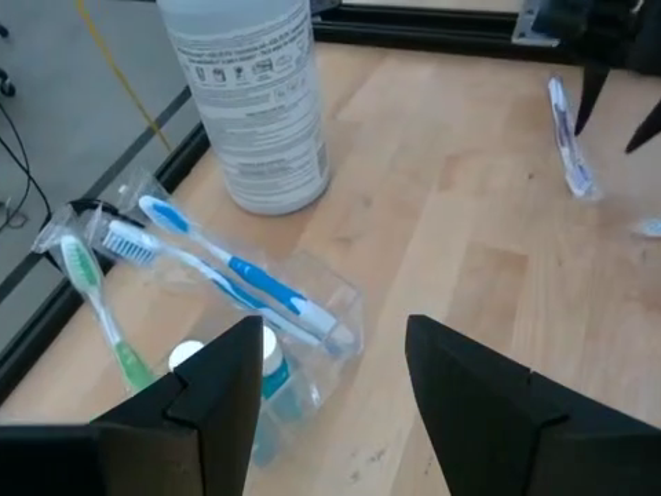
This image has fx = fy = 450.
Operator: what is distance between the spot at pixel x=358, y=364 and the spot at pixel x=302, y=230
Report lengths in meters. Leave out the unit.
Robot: 0.140
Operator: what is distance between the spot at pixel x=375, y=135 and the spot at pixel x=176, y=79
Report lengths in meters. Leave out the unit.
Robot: 2.063
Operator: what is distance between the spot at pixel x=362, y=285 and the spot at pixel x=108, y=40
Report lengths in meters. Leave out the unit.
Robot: 2.891
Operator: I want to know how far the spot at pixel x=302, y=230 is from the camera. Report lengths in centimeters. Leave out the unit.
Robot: 41.4
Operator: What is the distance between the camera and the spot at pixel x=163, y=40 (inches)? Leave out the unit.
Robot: 98.3
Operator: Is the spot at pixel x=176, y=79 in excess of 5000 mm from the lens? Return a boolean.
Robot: False
